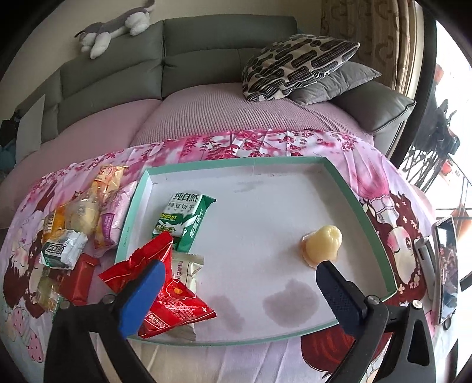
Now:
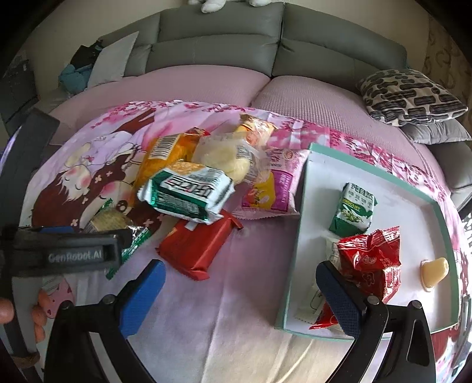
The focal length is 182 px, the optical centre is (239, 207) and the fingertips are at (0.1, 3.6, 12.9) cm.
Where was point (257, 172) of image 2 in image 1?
[98, 220]
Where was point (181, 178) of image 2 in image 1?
[53, 244]
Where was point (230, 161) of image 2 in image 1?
[78, 220]
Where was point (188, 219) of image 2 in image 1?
[66, 269]
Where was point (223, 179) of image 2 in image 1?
[72, 236]
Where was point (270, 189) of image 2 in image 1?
[100, 231]
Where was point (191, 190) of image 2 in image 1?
[56, 251]
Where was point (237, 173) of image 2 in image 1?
[85, 226]
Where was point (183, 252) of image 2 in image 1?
[69, 291]
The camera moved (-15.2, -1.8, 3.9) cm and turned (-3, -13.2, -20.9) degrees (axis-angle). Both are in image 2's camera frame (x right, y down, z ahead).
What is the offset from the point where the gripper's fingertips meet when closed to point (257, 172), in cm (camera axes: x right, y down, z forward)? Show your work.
Match in image 1: (98, 220)
Lens distortion: too large to triangulate
Depth by eye ≈ 18.2 cm
Right of the camera = (x - centre x) × depth / focal length = (257 - 239) × 18.2 / 182 = 1.8 cm
Down from the camera = (y - centre y) × depth / focal length = (172 - 207) × 18.2 / 182 = -3.5 cm
From the fingertips = (right, down, depth) - fingertips = (1.8, -3.5, 18.2) - (0.1, 3.6, 12.9) = (1.7, -7.1, 5.3) cm
Would closing now pinch that exact spot? no
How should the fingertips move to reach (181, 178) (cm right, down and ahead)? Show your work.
Match in image 1: (53, 244)
Lens distortion: too large to triangulate
Depth by eye ≈ 14.9 cm
Right of the camera ≈ -5.0 cm
Down from the camera ≈ -2.6 cm
From the fingertips = (right, down, depth) - fingertips = (-5.0, -2.6, 14.9) - (0.1, 3.6, 12.9) = (-5.1, -6.2, 2.0) cm
Would closing now pinch that exact spot? no
